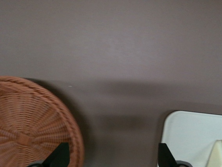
The depth at the basket seen at <27, 130> is 35.0 cm.
Centering the tool tip on the basket seen at <27, 130> calls for a sideways translation of 21.6 cm to the left.
